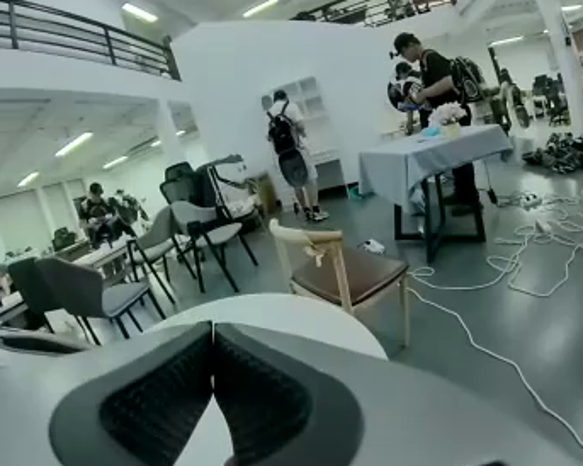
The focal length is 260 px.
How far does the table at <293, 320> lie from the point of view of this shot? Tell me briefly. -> I'd estimate 0.50 m.
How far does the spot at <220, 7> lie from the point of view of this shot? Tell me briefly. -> I'd estimate 6.38 m.
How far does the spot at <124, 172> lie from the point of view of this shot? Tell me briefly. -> I'd estimate 6.22 m.
